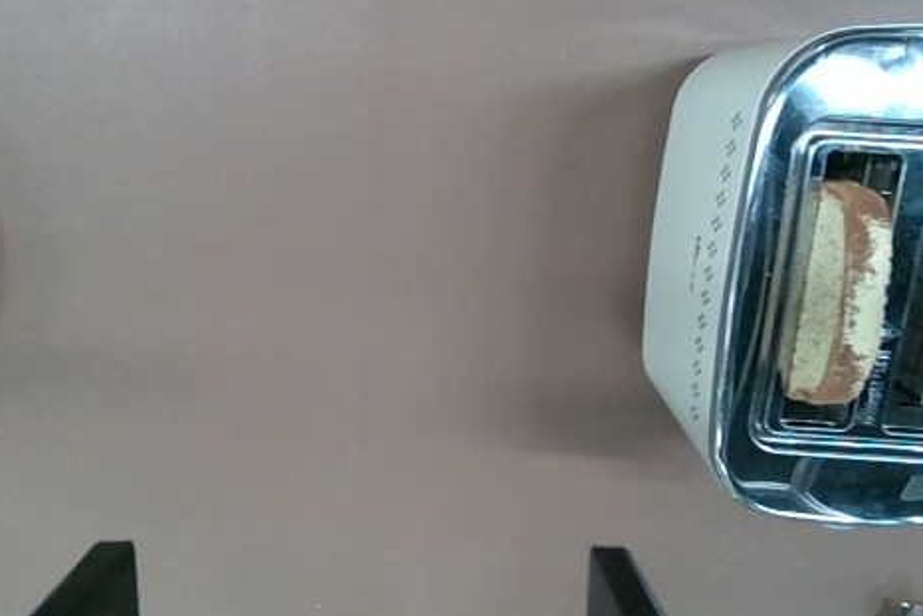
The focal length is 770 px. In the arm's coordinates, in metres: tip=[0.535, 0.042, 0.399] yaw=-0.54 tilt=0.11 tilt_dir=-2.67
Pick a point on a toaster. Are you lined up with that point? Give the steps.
Toaster: pixel (920, 113)
Spot straight below the gripper: (433, 250)
Offset right in the picture ≈ 0.230 m
Offset up in the picture ≈ 0.093 m
Picture right, in the arm's axes = (cos(yaw), sin(yaw)) = (cos(-0.54), sin(-0.54)) = (0.858, -0.514)
Picture up, in the arm's axes = (-sin(yaw), cos(yaw)) = (0.514, 0.858)
Move = offset right × picture right + offset up × picture up = 0.230 × (0.858, -0.514) + 0.093 × (0.514, 0.858) = (0.245, -0.038) m
New position = tip + move = (0.535, 0.042) + (0.245, -0.038) = (0.780, 0.004) m
Distance to move = √(0.245² + (-0.038)²) = 0.248 m
Lined up (within 0.02 m)? 0.248 ≥ 0.02, so no
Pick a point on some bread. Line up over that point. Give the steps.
Bread: pixel (836, 306)
Spot straight below the gripper: (433, 250)
Offset right in the picture ≈ 0.193 m
Offset up in the picture ≈ 0.007 m, after correcting for the viewing angle (in raw pixels, the point is below the landing spot)
Picture right, in the arm's axes = (cos(yaw), sin(yaw)) = (cos(-0.54), sin(-0.54)) = (0.858, -0.514)
Picture up, in the arm's axes = (-sin(yaw), cos(yaw)) = (0.514, 0.858)
Move = offset right × picture right + offset up × picture up = 0.193 × (0.858, -0.514) + 0.007 × (0.514, 0.858) = (0.169, -0.093) m
New position = tip + move = (0.535, 0.042) + (0.169, -0.093) = (0.704, -0.051) m
Distance to move = √(0.169² + (-0.093)²) = 0.193 m
Lined up before the move (within 0.02 m)? 0.193 ≥ 0.02, so no
